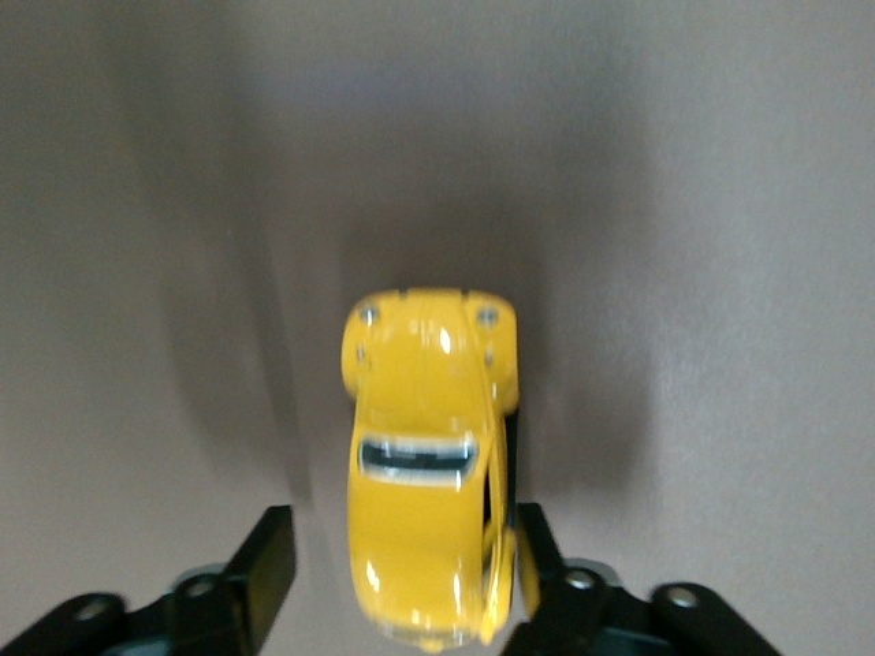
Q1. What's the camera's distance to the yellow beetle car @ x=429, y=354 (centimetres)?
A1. 12.7

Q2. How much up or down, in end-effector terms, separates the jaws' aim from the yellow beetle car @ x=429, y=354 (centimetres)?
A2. 5.8 up

